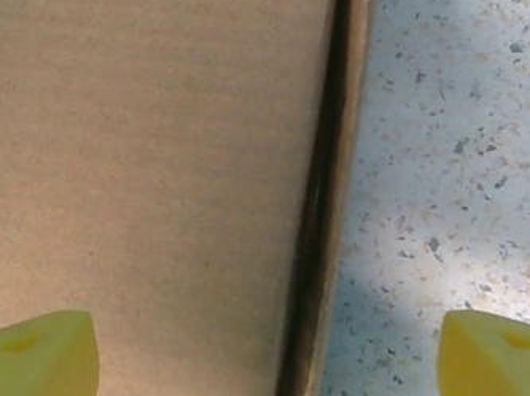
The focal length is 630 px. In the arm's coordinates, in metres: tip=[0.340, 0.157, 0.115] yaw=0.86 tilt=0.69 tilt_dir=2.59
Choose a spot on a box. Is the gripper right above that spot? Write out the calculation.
Box: pixel (58, 48)
Where the gripper would land: (292, 312)
Offset right in the image ≈ -0.059 m
Offset up in the image ≈ 0.064 m
Image right, in the arm's axes = (cos(yaw), sin(yaw)) = (cos(0.86), sin(0.86)) = (0.652, 0.758)
Image up, in the arm's axes = (-sin(yaw), cos(yaw)) = (-0.758, 0.652)
Move = offset right × image right + offset up × image up = -0.059 × (0.652, 0.758) + 0.064 × (-0.758, 0.652) = (-0.087, -0.003) m
New position = tip + move = (0.340, 0.157) + (-0.087, -0.003) = (0.253, 0.154) m
Distance to move = √((-0.087)² + (-0.003)²) = 0.087 m
Lined up (within 0.02 m)? 0.087 ≥ 0.02, so no
